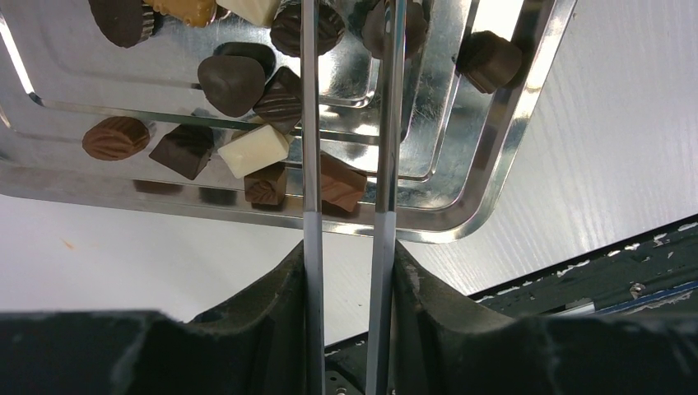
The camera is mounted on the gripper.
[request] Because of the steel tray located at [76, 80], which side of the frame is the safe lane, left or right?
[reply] right
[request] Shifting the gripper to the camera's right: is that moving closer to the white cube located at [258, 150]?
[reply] no
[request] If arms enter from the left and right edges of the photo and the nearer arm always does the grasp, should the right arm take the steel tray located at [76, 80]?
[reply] no
